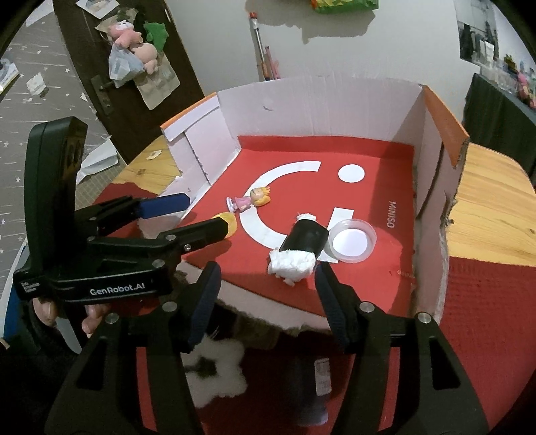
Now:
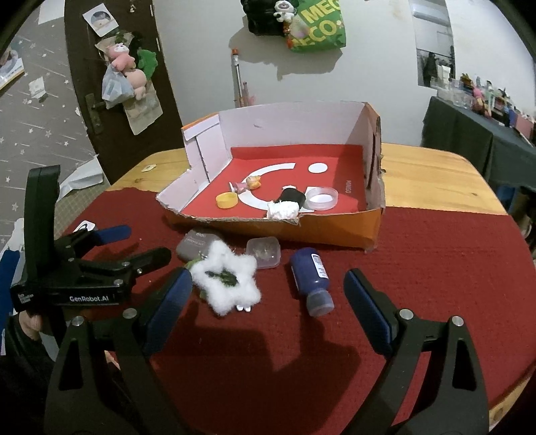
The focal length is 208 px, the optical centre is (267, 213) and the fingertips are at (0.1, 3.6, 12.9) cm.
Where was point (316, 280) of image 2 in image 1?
[312, 396]
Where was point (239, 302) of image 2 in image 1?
[218, 393]
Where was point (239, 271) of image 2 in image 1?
[220, 360]
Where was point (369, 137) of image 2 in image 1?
[425, 136]
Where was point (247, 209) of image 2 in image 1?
[248, 242]
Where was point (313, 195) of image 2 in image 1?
[340, 230]
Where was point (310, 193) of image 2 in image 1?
[335, 228]
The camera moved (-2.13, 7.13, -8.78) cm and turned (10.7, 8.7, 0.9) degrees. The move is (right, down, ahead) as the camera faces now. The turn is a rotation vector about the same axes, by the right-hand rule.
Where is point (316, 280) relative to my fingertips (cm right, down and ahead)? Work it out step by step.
Same point in image 1: (312, 396)
Lens distortion: too large to triangulate
Depth ~ 15.4 cm
Right of the camera ~ 3.9 cm
Down from the camera ~ 5.3 cm
Offset = (right, down, depth) - fingertips = (3.9, 5.3, 15.4) - (0.1, 3.6, 12.9) = (3.8, 1.7, 2.5) cm
Between the fingers? no
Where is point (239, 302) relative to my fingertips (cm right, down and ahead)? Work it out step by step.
Same point in image 1: (218, 393)
Lens distortion: too large to triangulate
Depth ~ 15.5 cm
Right of the camera ~ -2.2 cm
Down from the camera ~ 7.2 cm
Offset = (right, down, depth) - fingertips = (-2.2, 7.2, 15.5) - (0.1, 3.6, 12.9) = (-2.3, 3.6, 2.6) cm
Between the fingers? no
